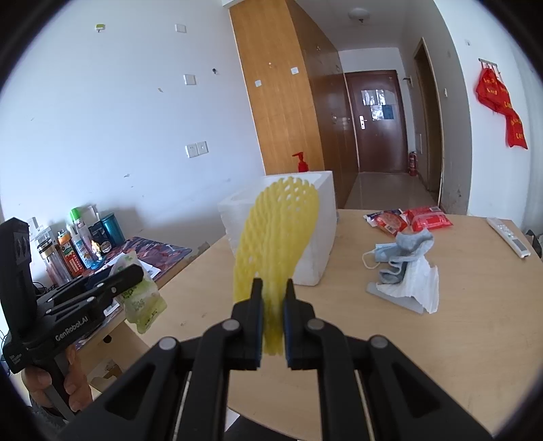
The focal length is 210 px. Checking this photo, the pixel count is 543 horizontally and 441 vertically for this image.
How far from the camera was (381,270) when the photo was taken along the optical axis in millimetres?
299

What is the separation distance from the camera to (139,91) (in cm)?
79.0

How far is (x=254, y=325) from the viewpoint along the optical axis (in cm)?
7.5

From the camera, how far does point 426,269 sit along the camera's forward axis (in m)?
0.283

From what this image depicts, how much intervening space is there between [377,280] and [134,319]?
0.359 metres

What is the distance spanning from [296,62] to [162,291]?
1799 mm

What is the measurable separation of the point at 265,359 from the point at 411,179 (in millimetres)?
3763

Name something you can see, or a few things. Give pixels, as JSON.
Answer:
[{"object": "yellow foam net sleeve", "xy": [278, 231]}, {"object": "remote", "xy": [509, 237]}]

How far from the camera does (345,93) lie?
2930 mm

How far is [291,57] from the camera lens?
49.78 inches

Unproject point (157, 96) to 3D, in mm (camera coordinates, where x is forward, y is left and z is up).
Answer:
(901, 677, 794)

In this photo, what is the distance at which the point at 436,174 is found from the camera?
2.146 meters

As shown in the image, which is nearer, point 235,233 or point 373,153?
point 235,233

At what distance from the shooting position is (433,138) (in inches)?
77.03

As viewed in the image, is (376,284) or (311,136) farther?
(311,136)

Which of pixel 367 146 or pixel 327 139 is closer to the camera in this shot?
pixel 327 139

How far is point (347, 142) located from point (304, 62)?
163.1cm

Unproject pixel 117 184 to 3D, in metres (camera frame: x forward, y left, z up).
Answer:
(0.808, 0.770, 0.232)
